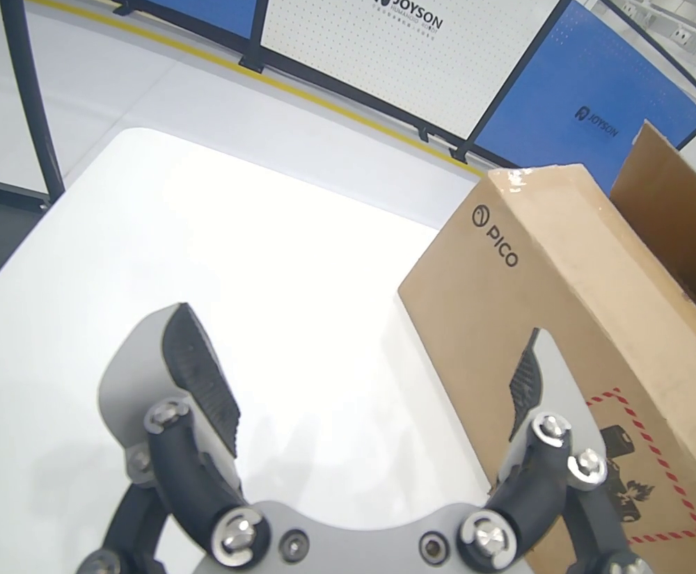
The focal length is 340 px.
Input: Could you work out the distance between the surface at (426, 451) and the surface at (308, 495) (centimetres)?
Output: ~11.2 cm
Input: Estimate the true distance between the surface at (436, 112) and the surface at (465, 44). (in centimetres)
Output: ~40.2 cm
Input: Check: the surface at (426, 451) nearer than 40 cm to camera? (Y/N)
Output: Y
